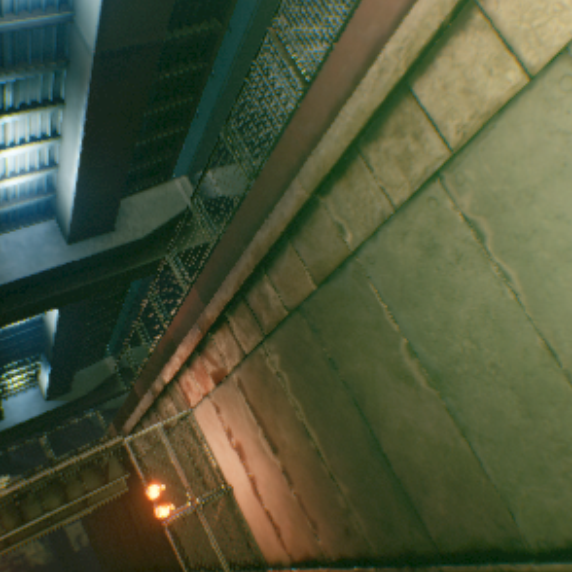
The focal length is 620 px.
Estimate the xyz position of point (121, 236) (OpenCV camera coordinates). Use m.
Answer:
(-7.07, -2.07, 25.85)

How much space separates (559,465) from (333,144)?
15.9ft

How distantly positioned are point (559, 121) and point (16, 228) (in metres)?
22.2

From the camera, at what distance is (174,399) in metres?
18.4

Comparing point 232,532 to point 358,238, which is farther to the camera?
point 232,532

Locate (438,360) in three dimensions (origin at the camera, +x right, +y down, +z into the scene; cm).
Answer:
(200, 103, 871)

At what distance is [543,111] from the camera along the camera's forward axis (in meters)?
6.43

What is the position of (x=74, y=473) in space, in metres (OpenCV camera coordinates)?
(-9.18, 8.14, 25.61)

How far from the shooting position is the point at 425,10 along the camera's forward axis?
22.5 feet

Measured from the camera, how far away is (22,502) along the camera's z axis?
958 inches

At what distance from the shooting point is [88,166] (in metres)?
20.6

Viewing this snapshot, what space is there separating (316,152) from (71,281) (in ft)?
63.3

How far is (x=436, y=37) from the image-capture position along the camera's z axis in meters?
7.01

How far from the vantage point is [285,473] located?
1381 centimetres

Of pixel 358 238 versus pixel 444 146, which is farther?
pixel 358 238

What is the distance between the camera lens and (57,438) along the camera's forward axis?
63.7 metres

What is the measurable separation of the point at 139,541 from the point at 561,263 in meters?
29.5

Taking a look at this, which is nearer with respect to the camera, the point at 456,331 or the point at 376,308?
the point at 456,331

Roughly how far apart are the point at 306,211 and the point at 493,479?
183 inches

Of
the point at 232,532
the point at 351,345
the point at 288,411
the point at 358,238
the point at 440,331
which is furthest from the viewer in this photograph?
the point at 232,532

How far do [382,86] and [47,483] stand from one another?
73.2ft

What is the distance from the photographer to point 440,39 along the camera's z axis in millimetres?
7026

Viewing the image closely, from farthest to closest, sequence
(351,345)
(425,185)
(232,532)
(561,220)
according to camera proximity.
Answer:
(232,532) → (351,345) → (425,185) → (561,220)
